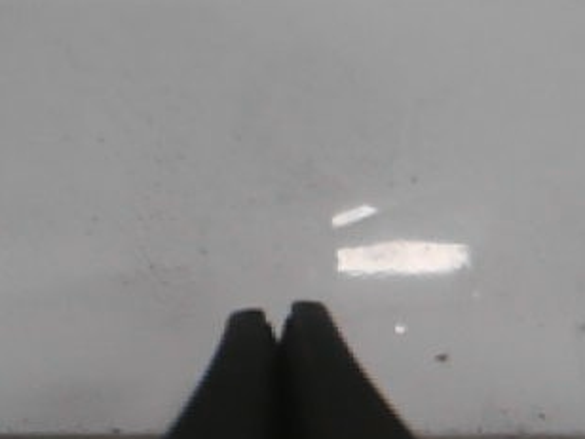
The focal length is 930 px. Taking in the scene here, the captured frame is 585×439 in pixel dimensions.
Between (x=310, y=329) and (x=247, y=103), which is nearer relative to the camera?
(x=310, y=329)

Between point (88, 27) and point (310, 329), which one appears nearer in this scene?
point (310, 329)

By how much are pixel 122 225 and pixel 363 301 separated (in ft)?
0.14

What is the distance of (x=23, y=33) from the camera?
6.19 inches

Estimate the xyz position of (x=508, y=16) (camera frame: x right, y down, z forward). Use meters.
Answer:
(0.037, -0.035, 0.158)

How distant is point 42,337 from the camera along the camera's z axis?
0.522ft

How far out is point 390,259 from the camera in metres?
0.16

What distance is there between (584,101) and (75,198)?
8.9 cm

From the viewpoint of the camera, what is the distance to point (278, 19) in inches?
6.21

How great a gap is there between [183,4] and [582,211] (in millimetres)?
77

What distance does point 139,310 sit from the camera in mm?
160

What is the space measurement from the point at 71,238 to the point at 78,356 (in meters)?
0.02

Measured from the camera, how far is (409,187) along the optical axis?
6.25 inches

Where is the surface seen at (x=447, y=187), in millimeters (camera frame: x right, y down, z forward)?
(26, -6, 159)

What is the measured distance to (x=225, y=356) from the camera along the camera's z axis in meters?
0.10

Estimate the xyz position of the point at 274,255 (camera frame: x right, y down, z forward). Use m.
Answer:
(-0.003, 0.006, 0.159)

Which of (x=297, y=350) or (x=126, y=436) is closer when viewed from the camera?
(x=297, y=350)

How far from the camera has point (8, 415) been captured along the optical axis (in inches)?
6.24

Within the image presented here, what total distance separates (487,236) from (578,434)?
34 millimetres

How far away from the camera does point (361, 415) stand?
0.09 meters

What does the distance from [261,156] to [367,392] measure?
7.2cm
